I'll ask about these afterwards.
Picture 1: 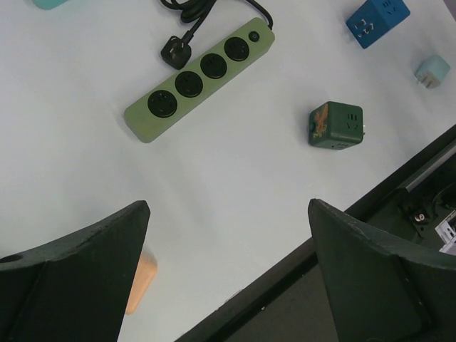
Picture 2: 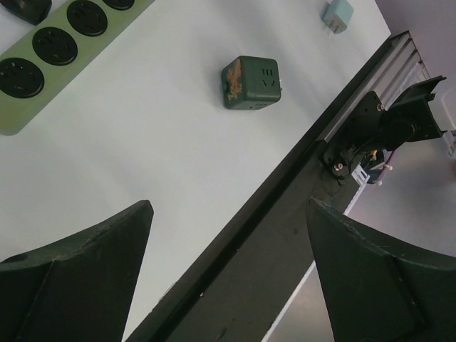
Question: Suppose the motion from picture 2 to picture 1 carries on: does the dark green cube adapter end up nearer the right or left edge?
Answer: Right

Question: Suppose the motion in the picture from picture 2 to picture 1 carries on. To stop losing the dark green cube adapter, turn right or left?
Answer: Right

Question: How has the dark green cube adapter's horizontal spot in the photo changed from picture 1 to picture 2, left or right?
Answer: Left

